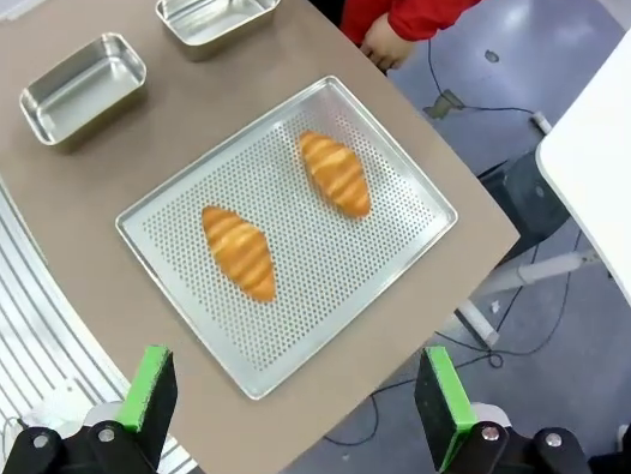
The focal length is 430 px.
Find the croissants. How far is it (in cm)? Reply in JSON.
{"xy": [334, 172], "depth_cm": 58.5}
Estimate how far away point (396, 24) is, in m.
0.689
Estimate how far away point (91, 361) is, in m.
0.638
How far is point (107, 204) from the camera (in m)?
0.568
